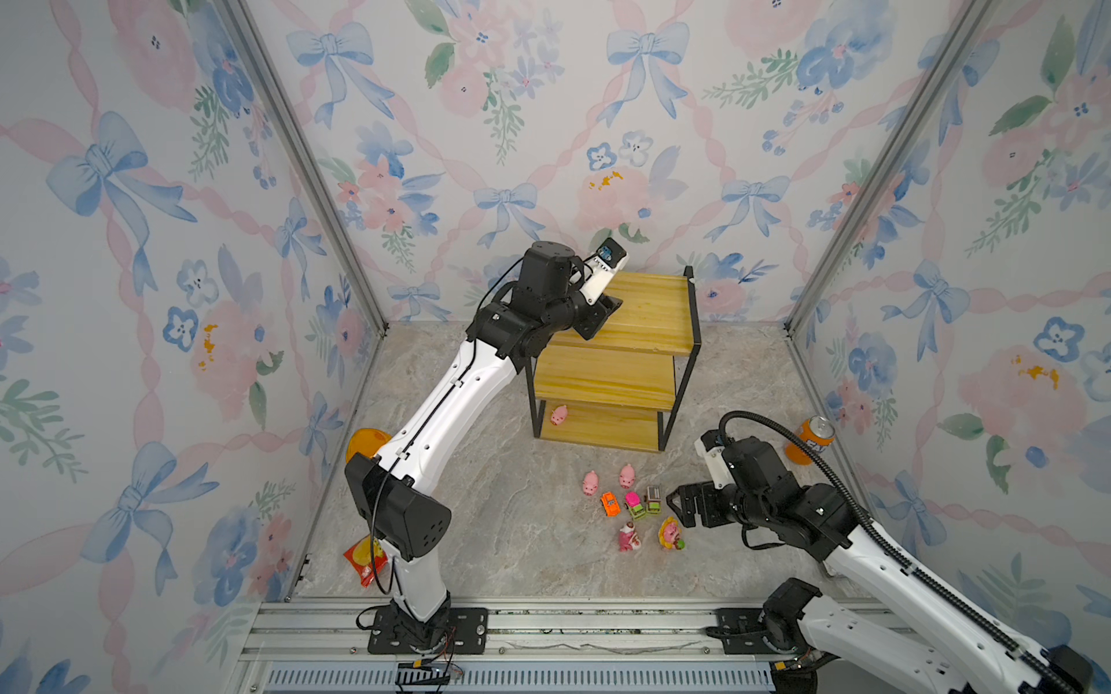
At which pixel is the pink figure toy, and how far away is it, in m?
(629, 541), 0.817 m
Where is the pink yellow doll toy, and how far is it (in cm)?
(670, 534), 81.7 cm
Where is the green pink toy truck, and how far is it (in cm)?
(632, 499), 87.8 cm
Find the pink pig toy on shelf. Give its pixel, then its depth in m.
(557, 417), 0.997 m
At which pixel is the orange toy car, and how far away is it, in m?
(611, 507), 0.877 m
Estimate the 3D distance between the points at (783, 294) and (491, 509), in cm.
94.6
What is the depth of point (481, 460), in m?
0.969
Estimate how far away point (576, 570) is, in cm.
82.5
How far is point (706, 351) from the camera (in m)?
1.169
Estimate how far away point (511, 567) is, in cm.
82.8
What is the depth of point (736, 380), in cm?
111.0
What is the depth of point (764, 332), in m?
1.209
